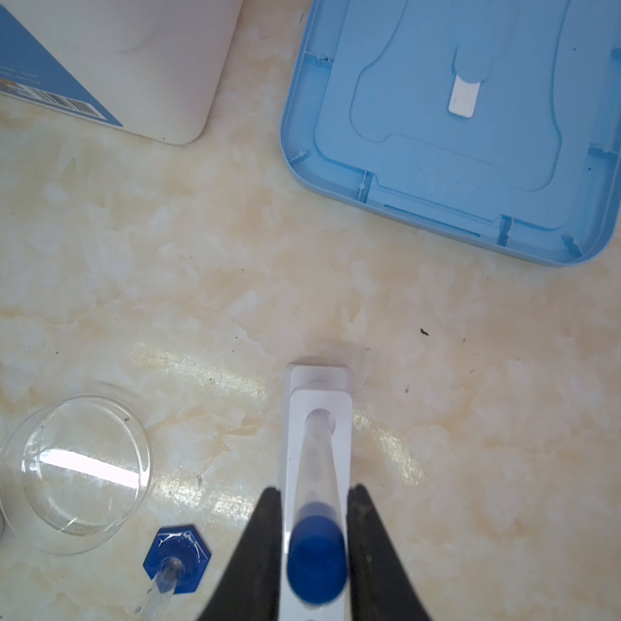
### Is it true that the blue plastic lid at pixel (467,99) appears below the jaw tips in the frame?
No.

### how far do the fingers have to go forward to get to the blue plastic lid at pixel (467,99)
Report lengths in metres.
I'd say 0.234 m.

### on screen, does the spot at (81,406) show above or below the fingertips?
The spot at (81,406) appears above the fingertips in the frame.

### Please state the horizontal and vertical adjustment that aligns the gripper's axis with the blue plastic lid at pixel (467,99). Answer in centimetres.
Shift 11.8 cm right and 9.7 cm up.

